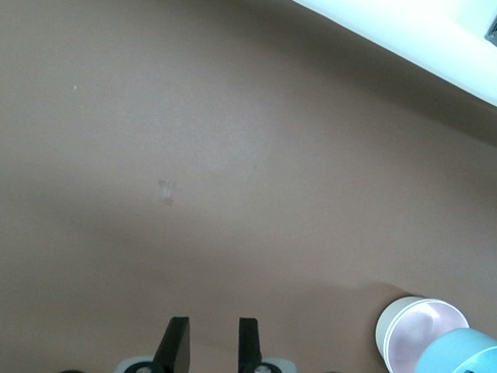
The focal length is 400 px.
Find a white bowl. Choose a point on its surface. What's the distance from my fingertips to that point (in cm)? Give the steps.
Where the fingertips would meet: pixel (213, 340), depth: about 16.4 cm
White bowl: pixel (412, 321), depth: about 53.1 cm
Ahead = object depth - fingertip depth = 53.1 - 16.4 = 36.7 cm
Right of the fingertips: about 24.6 cm
Down from the fingertips: about 11.4 cm
Total distance = sqrt(ahead^2 + right^2 + down^2) = sqrt(36.7^2 + 24.6^2 + 11.4^2) = 45.6 cm
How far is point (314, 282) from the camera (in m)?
0.52
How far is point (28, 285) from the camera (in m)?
0.46
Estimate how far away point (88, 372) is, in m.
0.48
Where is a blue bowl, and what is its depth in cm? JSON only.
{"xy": [462, 352], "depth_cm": 43.6}
